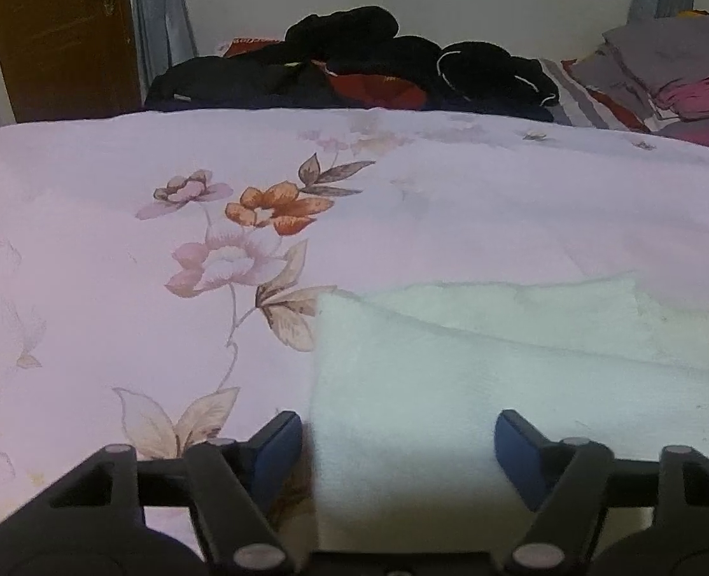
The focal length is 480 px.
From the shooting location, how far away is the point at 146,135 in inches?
13.91

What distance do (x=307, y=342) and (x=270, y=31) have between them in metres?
1.752

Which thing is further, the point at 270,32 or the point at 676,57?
the point at 270,32

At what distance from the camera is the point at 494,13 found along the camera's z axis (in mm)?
1481

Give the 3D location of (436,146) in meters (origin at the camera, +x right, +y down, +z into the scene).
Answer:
(0.054, -0.096, 0.307)

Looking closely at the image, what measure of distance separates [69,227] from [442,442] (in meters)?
0.256

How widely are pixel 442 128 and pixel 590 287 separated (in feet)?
0.629

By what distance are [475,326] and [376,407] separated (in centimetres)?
5.6

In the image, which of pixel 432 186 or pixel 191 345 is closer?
pixel 191 345

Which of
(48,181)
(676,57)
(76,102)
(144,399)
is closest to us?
(144,399)

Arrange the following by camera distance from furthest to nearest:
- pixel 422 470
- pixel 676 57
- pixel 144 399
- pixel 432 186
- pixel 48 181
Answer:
pixel 676 57
pixel 48 181
pixel 432 186
pixel 144 399
pixel 422 470

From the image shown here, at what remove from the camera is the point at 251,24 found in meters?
1.584

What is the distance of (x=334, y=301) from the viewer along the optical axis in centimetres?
20.5

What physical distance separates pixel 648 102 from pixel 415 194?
1186 mm

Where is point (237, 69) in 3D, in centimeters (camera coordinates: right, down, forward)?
(-26.3, -47.4, 93.7)

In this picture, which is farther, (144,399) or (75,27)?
(75,27)

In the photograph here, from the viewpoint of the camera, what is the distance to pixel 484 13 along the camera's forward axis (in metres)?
1.489

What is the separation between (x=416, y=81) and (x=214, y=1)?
1.065 metres

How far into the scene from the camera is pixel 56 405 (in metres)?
0.171

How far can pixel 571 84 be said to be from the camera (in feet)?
4.186

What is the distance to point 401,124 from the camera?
0.345 meters

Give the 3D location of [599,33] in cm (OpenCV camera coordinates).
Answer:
(90.3, -99.3, 144.7)

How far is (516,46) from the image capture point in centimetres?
154.6
